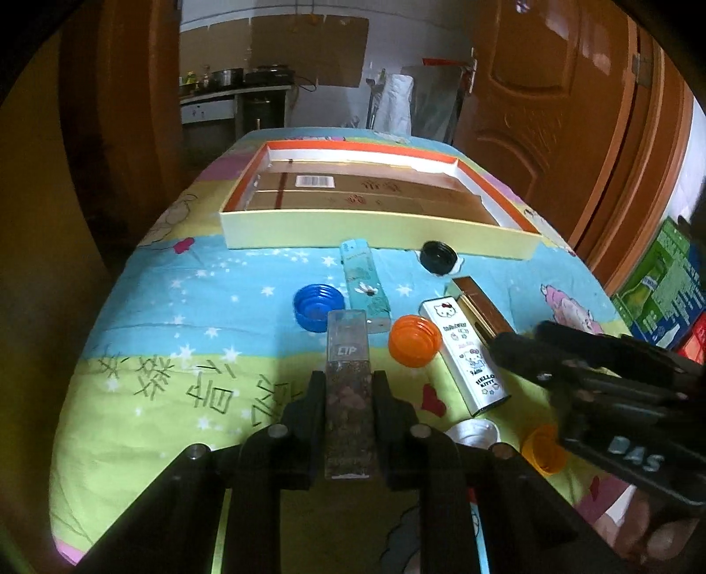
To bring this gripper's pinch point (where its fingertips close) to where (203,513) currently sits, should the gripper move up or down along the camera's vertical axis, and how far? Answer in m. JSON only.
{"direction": "down", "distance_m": 0.017}

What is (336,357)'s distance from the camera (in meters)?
0.116

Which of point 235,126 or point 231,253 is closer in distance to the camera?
point 231,253

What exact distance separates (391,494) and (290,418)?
0.199ft

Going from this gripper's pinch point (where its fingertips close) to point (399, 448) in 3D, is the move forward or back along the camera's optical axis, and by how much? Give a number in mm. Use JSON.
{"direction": "back", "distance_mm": 59}

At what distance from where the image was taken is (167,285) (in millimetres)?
163

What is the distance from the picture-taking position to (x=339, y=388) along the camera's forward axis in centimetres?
10.6

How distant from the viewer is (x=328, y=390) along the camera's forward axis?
0.346 ft

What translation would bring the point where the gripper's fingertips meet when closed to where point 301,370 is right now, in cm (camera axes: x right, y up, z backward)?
(-2.5, 0.3, -0.7)

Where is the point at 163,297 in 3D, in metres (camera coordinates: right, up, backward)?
(-0.129, 0.008, -0.155)

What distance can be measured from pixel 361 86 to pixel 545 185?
180.2cm

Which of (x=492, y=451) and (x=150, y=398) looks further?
(x=150, y=398)

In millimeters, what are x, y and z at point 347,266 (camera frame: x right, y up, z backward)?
(-2, 29, -185)

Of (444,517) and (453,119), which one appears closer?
(444,517)

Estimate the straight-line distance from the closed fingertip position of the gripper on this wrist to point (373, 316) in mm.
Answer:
42

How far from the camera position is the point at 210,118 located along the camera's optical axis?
3.980 ft

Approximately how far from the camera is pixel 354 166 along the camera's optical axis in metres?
0.343

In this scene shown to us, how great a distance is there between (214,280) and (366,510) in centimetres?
16.7

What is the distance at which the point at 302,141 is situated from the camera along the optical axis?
327 millimetres

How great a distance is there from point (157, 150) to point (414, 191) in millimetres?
307

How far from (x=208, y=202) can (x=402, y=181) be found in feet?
0.753

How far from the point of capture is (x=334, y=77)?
4.956ft

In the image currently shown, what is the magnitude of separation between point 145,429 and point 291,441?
92 millimetres

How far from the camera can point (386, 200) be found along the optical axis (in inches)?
10.53

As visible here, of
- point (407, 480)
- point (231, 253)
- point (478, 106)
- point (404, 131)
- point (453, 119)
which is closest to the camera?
point (407, 480)

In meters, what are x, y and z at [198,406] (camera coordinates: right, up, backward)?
(-0.075, -0.049, -0.114)

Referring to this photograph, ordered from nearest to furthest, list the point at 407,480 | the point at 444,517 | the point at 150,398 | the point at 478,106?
the point at 444,517 < the point at 407,480 < the point at 150,398 < the point at 478,106
